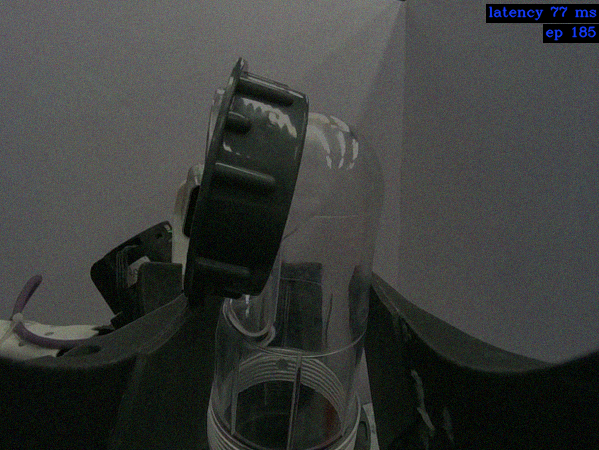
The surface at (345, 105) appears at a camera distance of 85.2 cm.
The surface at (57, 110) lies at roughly 61.8 cm from the camera.
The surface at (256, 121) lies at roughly 9.3 cm from the camera.
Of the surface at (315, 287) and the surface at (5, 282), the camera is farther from the surface at (5, 282).
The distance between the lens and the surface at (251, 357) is 11.5 cm.
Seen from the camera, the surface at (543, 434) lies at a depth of 4.4 cm.
